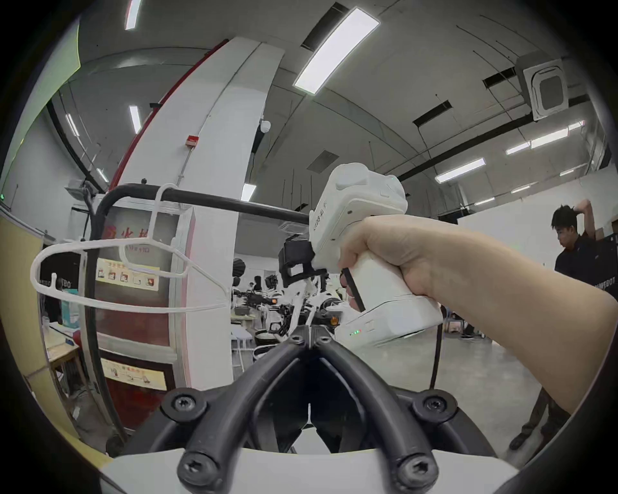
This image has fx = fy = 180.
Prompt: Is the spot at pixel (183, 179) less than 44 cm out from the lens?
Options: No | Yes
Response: No

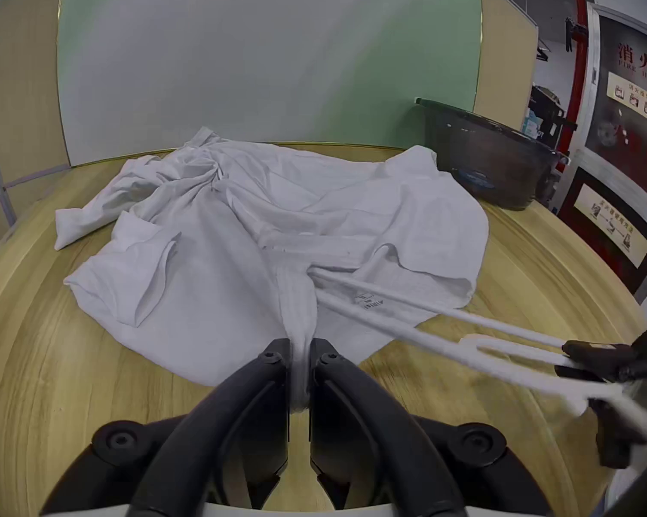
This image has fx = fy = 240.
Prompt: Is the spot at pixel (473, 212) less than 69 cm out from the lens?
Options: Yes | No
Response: Yes

